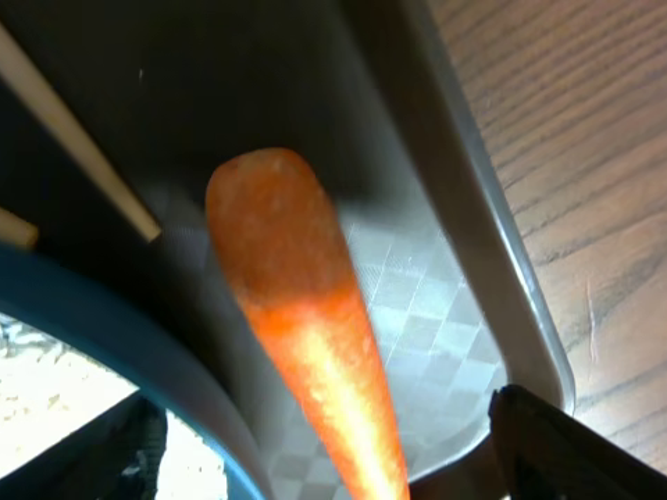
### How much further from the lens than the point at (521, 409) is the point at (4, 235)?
3.1 centimetres

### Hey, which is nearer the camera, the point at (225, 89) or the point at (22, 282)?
the point at (22, 282)

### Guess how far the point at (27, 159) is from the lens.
11.0 centimetres

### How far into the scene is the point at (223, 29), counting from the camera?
10.4 centimetres

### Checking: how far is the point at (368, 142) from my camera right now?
11.8 centimetres

